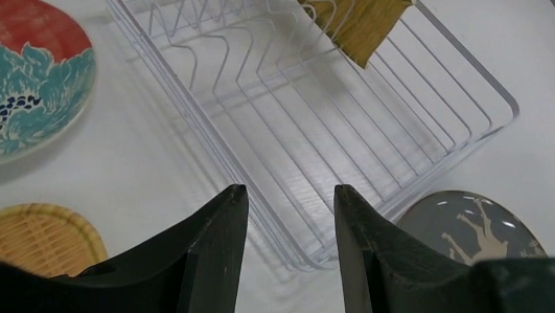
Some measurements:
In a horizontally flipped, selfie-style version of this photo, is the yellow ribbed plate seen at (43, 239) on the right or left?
Right.

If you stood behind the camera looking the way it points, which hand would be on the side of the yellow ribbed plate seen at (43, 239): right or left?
Left.

